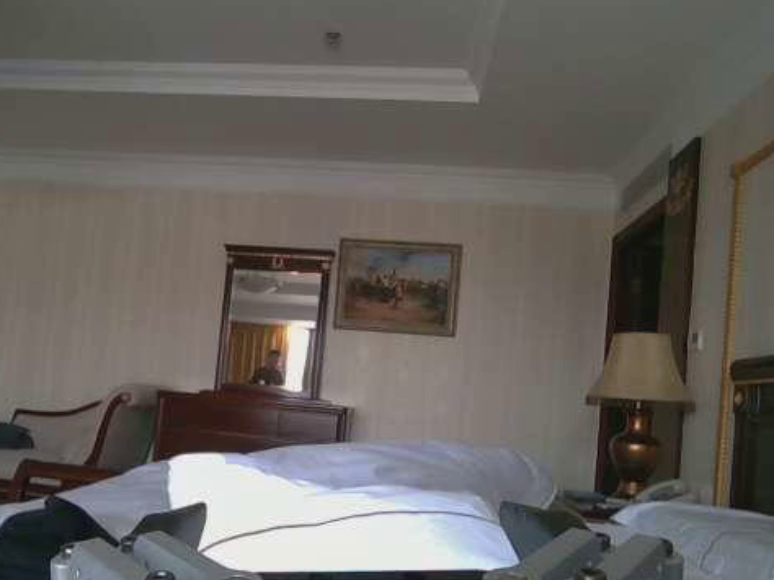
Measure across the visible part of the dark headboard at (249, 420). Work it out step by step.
True span: about 111.2 cm
Opposite edges: (157, 426), (347, 414)
Span in pixels = sqrt((347 - 157)^2 + (426 - 414)^2) = 190 px
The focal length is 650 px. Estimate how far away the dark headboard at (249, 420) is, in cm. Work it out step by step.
Depth = focal length * true span / span in pixels = 650 * 111.2 / 190 = 380.4 cm
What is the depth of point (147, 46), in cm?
312.4
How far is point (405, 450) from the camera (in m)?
1.257
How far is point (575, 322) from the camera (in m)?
3.890
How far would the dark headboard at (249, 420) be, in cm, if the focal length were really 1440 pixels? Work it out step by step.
Depth = focal length * true span / span in pixels = 1440 * 111.2 / 190 = 842.8 cm
